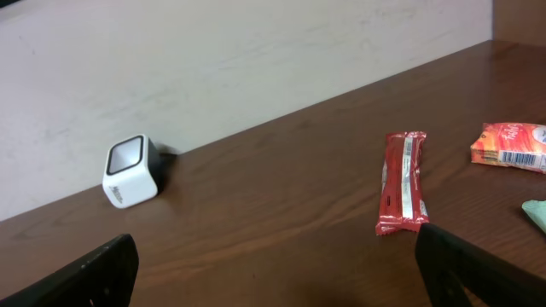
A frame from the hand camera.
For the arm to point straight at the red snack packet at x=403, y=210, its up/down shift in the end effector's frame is 10.0 centimetres down.
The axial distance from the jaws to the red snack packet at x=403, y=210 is 16.2 centimetres.
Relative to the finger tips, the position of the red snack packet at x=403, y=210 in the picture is higher.
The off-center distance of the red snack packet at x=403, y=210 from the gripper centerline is 13.5 centimetres right.
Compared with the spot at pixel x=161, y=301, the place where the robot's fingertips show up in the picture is higher.
